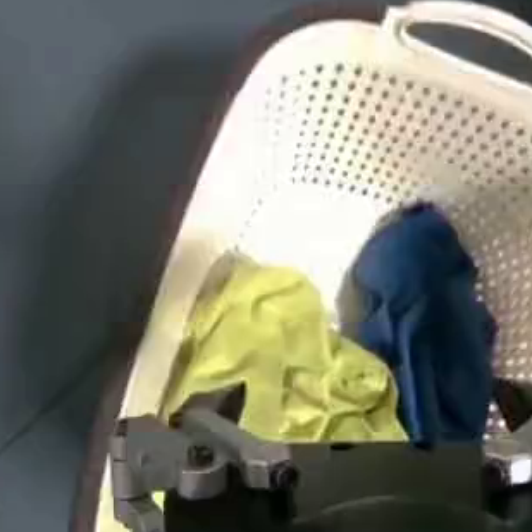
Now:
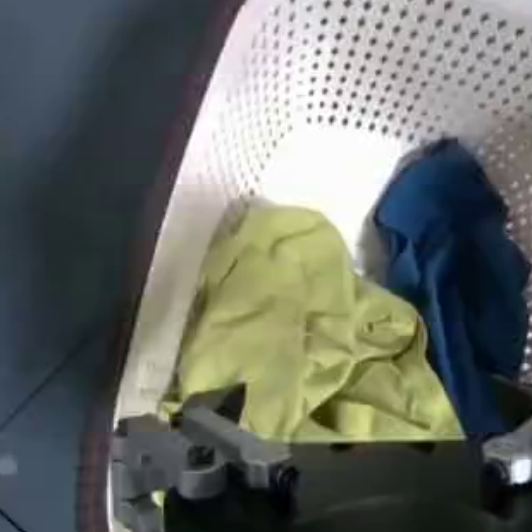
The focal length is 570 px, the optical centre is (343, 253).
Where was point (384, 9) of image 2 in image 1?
[367, 90]
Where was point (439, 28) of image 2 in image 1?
[417, 109]
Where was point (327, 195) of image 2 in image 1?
[308, 255]
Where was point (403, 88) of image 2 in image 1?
[383, 157]
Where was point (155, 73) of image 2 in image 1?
[150, 130]
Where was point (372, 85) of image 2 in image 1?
[354, 152]
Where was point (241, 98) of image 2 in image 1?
[234, 160]
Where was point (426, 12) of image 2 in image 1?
[405, 95]
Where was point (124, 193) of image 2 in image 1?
[115, 244]
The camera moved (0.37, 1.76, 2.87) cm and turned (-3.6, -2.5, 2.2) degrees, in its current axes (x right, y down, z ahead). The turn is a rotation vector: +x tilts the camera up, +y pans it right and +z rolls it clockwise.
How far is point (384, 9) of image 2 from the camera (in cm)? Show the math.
Same point in image 1: (367, 90)
Lens distortion: small
Corrected for the turn = (367, 90) rotated by (3.6, 2.5, -2.2) degrees = (386, 49)
Parallax in y = 49 - 9 = 40 px
Pixels from centre = 49 - 253 = -204 px
Depth = (focal length · move down - pixels from centre · move ahead) / parallax = (570 · 1.76 - (-204) · 2.87) / 40 = (1003.2 - (-585.48)) / 40 = 1588.68 / 40 = 39.7 cm
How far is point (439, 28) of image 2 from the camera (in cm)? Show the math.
Same point in image 1: (417, 109)
Lens distortion: small
Corrected for the turn = (417, 109) rotated by (3.6, 2.5, -2.2) degrees = (438, 66)
Parallax in y = 66 - 28 = 38 px
Pixels from centre = 66 - 253 = -187 px
Depth = (focal length · move down - pixels from centre · move ahead) / parallax = (570 · 1.76 - (-187) · 2.87) / 38 = (1003.2 - (-536.69)) / 38 = 1539.89 / 38 = 40.5 cm
